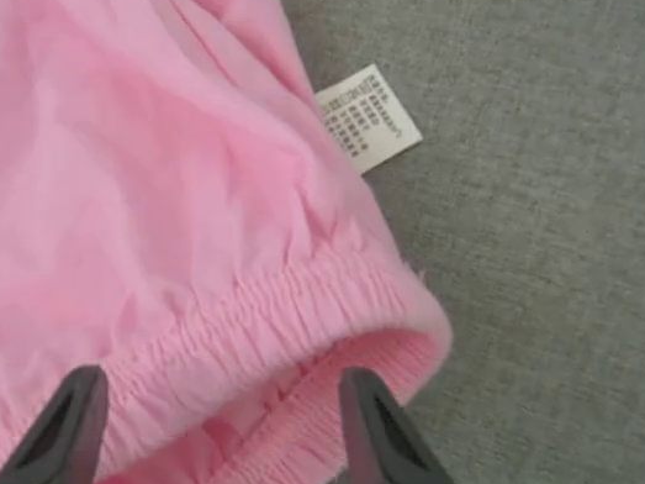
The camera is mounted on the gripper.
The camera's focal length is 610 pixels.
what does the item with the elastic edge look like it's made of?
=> It looks like soft, thin fabric.
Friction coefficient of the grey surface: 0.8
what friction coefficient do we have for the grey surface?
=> 0.8
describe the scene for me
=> A pink garment with a gathered elastic edge lies on a grey, textured surface. A small white tag with dark printing sticks out from its side, and two dark gripper fingers show at the bottom of the frame.
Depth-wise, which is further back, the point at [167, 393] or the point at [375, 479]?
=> the point at [167, 393]
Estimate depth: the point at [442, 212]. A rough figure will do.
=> approximately 16 centimetres
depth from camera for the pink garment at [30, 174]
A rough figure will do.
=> approximately 16 centimetres
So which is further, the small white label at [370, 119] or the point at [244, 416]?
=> the small white label at [370, 119]
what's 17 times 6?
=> 102
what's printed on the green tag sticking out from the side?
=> The tag is white, not green, and its dark printing is too blurry to read.
